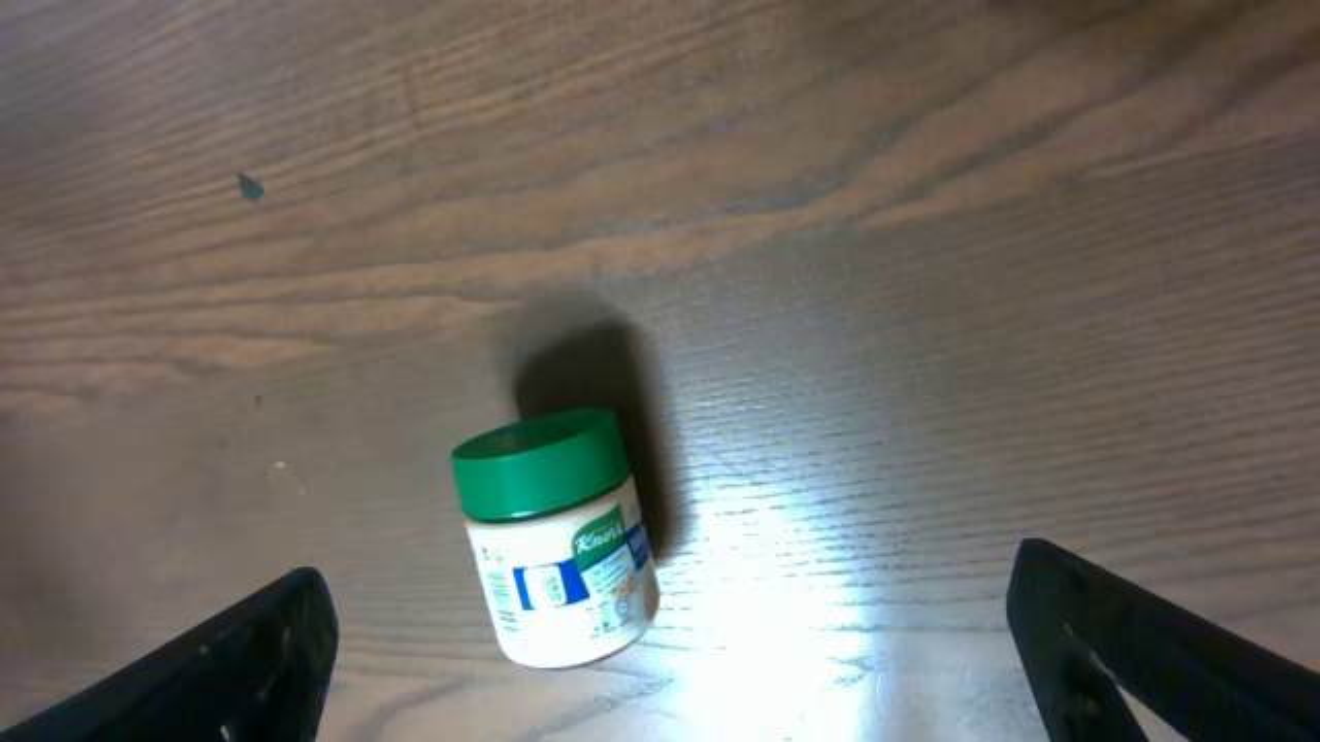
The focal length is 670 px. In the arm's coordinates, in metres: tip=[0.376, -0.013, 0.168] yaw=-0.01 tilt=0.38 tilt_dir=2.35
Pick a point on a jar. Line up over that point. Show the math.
Jar: at (543, 475)
Where the gripper would land: (778, 386)
Gap right in the picture ≈ -0.073 m
Gap up in the picture ≈ -0.024 m
Picture right, in the arm's axes = (cos(yaw), sin(yaw)) = (cos(-0.01), sin(-0.01)) = (1.000, -0.010)
Picture up, in the arm's axes = (-sin(yaw), cos(yaw)) = (0.010, 1.000)
Move = gap right × picture right + gap up × picture up = -0.073 × (1.000, -0.010) + (-0.024) × (0.010, 1.000) = (-0.073, -0.023) m
Target = tip + move = (0.376, -0.013) + (-0.073, -0.023) = (0.303, -0.036) m
Length of the move = √((-0.073)² + (-0.023)²) = 0.077 m
Lined up before the move (within 0.02 m)? 0.077 ≥ 0.02, so no
